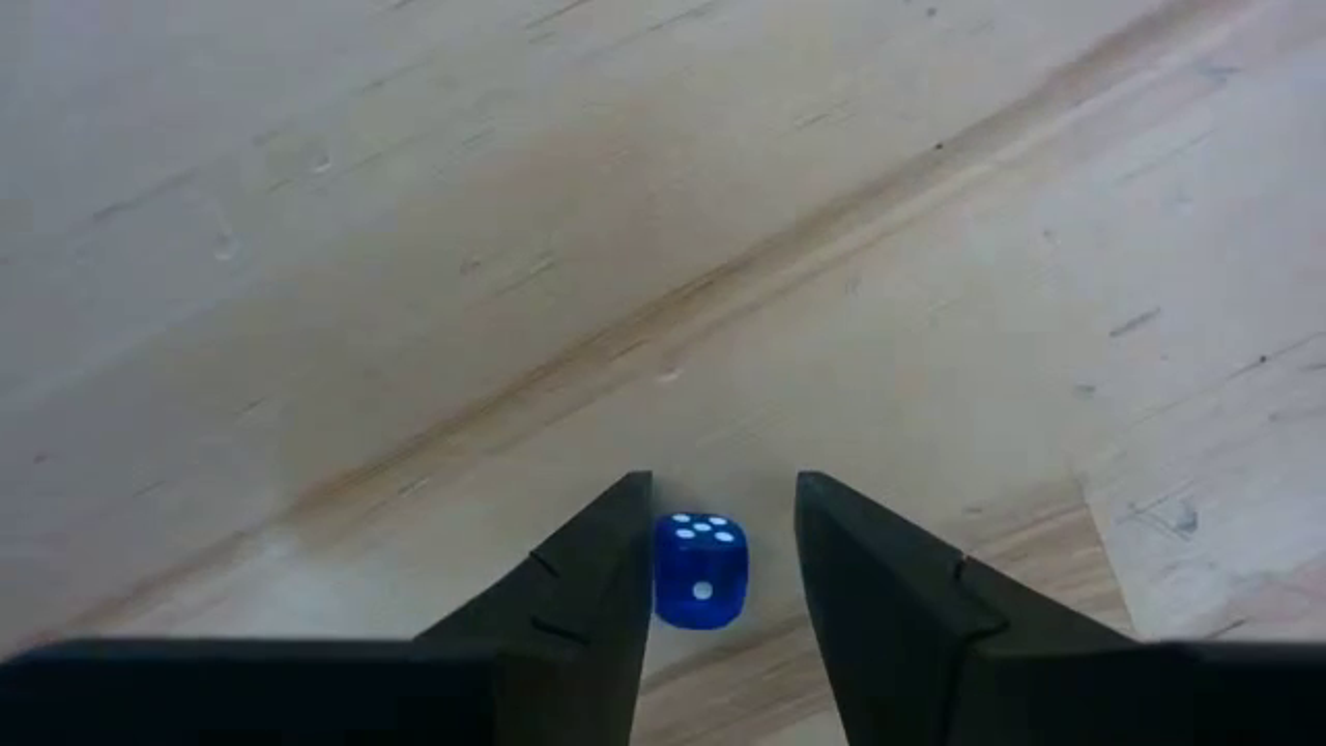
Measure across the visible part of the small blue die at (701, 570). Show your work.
Actual size ≈ 1.8 cm
Opposite edges: (701, 514), (701, 628)
Size in pixels = 628 − 514 = 114 px
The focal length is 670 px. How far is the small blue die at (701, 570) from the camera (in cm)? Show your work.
Depth = focal length × actual size / size in pixels = 670 × 1.8 / 114 = 10.6 cm
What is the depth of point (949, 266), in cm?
10.6
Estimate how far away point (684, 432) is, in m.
0.11
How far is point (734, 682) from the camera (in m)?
0.12
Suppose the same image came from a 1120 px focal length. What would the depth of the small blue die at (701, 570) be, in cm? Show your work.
Depth = focal length × actual size / size in pixels = 1120 × 1.8 / 114 = 17.7 cm
